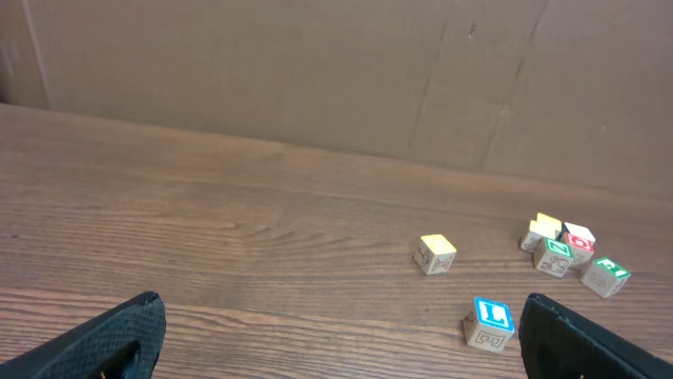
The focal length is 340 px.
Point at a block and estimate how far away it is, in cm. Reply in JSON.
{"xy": [487, 322], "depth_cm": 28.7}
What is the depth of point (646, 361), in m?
0.061
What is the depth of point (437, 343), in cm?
29.7
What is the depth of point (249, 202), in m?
0.438
